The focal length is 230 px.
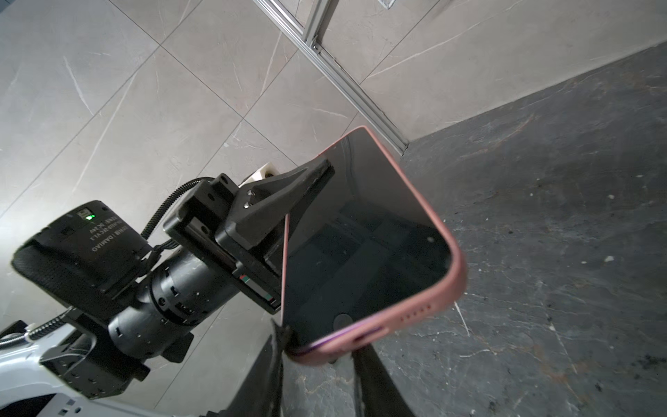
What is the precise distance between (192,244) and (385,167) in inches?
4.81

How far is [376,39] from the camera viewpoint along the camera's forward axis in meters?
0.564

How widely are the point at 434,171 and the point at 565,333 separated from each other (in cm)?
36.7

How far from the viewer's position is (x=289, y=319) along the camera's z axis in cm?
9.2

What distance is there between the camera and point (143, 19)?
581 mm

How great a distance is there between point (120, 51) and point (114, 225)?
0.634m

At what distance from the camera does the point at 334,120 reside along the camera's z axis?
0.733 metres

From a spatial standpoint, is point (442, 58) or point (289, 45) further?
point (289, 45)

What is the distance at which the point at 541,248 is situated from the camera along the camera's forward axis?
0.863 ft

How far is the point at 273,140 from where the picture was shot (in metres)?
0.678

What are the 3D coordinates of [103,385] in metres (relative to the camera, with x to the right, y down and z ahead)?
(-0.157, 0.121, 0.170)

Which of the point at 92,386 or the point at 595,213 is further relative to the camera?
the point at 595,213

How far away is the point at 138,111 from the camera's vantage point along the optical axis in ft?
1.901

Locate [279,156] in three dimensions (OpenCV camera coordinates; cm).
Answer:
(-11.5, -14.3, 68.3)

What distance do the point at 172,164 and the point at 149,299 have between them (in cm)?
53.8

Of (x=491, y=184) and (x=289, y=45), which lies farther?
(x=289, y=45)

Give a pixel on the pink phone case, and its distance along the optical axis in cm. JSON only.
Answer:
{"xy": [426, 307], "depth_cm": 6.6}

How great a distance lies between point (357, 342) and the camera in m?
0.073
